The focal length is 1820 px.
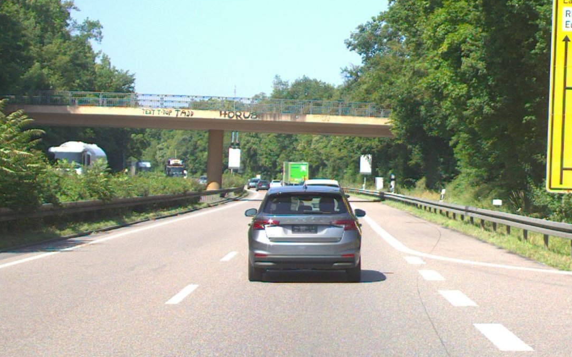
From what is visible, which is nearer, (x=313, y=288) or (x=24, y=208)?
(x=313, y=288)

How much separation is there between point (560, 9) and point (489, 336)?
32.6 m

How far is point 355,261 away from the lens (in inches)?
1012

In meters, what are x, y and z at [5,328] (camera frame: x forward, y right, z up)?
(18.27, -2.80, -1.49)

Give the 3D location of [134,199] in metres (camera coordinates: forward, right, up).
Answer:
(62.14, -5.16, -0.72)

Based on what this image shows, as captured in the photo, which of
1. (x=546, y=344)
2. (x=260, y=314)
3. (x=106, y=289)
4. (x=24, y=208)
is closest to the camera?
(x=546, y=344)

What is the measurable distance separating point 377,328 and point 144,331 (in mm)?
2403

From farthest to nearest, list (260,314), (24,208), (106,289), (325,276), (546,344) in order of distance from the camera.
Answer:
(24,208)
(325,276)
(106,289)
(260,314)
(546,344)

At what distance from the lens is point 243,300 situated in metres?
22.6

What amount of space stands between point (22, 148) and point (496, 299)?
15.3 metres

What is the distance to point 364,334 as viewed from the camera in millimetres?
18046

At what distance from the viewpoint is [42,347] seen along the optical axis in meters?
16.4

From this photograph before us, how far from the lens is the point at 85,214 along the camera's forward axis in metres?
51.4

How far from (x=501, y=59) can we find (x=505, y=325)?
4484cm

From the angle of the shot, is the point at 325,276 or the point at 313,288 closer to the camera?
the point at 313,288

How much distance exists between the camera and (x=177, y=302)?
22.3 m

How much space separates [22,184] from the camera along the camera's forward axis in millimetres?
37908

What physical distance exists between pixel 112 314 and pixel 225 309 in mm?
1518

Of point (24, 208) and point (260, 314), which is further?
point (24, 208)

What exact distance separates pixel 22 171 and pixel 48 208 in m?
6.51

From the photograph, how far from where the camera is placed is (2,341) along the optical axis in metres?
16.9

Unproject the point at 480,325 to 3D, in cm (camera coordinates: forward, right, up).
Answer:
(1926, 207, -155)

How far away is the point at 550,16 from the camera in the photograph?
5377 centimetres
